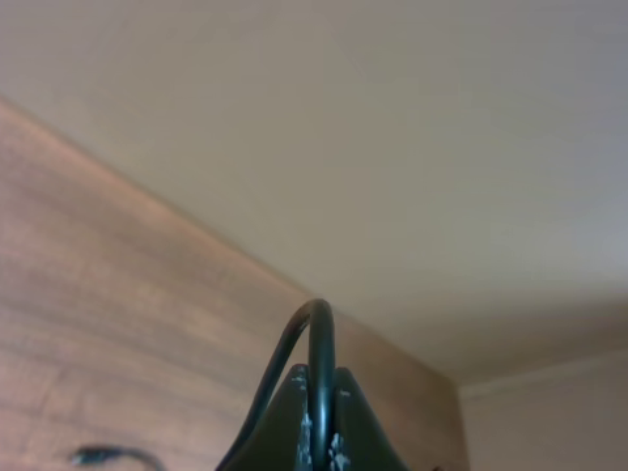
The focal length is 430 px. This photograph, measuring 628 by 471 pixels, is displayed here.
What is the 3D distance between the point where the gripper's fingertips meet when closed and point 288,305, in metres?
0.688

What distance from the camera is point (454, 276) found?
0.771 m

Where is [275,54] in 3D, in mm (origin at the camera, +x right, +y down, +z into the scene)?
(-43, -204, 477)

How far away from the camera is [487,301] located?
2.712 ft

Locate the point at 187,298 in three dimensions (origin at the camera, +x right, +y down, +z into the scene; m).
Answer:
(-0.183, 0.092, 0.621)

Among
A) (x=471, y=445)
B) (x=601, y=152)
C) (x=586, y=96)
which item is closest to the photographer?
(x=586, y=96)

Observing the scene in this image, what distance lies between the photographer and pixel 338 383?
81mm

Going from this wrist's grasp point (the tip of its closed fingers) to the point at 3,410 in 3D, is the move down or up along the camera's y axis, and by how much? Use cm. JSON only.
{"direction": "down", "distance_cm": 13.5}

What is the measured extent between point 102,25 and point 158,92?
0.291 ft

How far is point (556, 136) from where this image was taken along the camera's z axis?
0.538m

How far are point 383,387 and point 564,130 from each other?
0.599 meters

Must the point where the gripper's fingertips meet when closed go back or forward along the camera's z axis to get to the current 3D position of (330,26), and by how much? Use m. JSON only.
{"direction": "forward", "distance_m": 0.355}

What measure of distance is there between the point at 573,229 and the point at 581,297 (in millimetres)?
212

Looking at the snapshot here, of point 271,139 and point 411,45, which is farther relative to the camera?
point 271,139

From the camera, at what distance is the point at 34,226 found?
507 mm

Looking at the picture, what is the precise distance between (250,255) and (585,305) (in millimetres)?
657

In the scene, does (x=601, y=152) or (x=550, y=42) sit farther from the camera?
(x=601, y=152)

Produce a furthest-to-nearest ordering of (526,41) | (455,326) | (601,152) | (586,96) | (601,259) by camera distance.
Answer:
(455,326) > (601,259) > (601,152) > (586,96) > (526,41)

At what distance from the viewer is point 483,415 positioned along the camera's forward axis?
104.7 cm

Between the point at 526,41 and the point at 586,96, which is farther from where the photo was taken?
the point at 586,96

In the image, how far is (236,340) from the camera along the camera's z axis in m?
0.654

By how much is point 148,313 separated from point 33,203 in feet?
0.632

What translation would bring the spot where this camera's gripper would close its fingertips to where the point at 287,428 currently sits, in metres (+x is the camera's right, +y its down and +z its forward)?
(-0.005, -0.004, -0.030)

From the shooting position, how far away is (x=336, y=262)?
0.757 m

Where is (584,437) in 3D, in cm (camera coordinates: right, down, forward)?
(57.0, 42.7, 87.0)

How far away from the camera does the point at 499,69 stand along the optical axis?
1.563 feet
